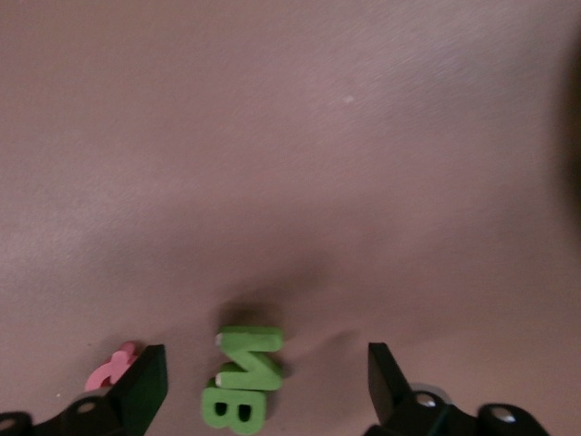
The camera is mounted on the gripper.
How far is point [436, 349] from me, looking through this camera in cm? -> The camera is 17.3cm from point [436, 349].
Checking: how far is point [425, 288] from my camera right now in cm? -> It's roughly 16.8cm from the lens.
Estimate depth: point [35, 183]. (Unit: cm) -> Its depth is about 16.8cm.
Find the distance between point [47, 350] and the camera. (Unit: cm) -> About 18.1cm.
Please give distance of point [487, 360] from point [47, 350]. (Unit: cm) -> That's roughly 22.0cm.
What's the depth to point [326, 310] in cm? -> Looks like 17.2cm.
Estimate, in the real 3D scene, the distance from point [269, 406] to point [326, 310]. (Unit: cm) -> Looks like 6.0cm.
